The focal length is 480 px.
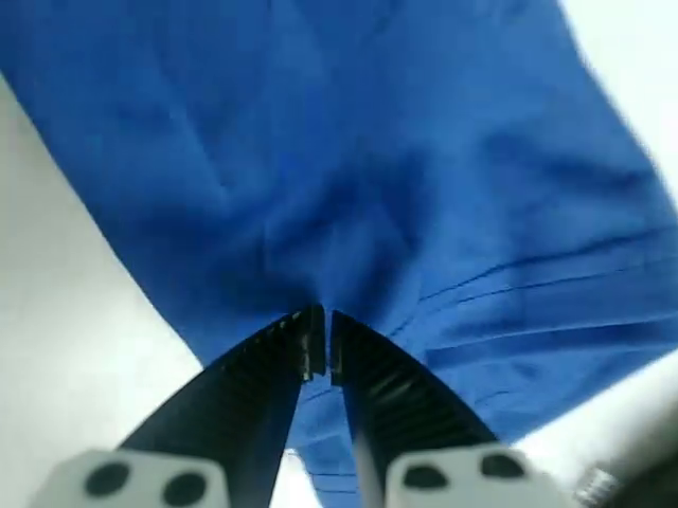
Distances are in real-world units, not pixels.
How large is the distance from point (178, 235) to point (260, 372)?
55 millimetres

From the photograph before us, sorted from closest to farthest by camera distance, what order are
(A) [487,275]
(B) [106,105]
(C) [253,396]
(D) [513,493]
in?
(D) [513,493] < (C) [253,396] < (B) [106,105] < (A) [487,275]

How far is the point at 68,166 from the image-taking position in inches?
5.24

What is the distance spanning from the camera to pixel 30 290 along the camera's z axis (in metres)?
0.141

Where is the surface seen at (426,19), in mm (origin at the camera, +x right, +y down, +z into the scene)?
(21, -65, 132)

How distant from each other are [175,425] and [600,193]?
13.9 cm

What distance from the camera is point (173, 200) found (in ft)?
0.444

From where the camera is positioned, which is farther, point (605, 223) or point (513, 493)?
point (605, 223)

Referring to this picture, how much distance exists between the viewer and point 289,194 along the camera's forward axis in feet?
0.457

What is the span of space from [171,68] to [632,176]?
0.466 ft

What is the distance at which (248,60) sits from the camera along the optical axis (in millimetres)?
129

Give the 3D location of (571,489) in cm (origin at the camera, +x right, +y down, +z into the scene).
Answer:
(8.8, 9.3, 18.9)

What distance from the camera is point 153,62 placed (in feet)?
0.417

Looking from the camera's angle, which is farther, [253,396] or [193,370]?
[193,370]

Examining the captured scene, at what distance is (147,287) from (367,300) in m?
0.066

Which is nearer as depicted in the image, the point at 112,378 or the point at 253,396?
the point at 253,396

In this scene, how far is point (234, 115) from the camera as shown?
5.22 inches

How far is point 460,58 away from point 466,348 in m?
0.091

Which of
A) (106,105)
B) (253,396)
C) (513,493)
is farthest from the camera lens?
(106,105)

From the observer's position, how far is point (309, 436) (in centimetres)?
16.1

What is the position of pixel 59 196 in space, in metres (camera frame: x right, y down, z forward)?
(-0.082, -0.017, 0.137)

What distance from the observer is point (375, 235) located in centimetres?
14.5

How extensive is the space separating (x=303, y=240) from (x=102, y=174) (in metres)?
0.058
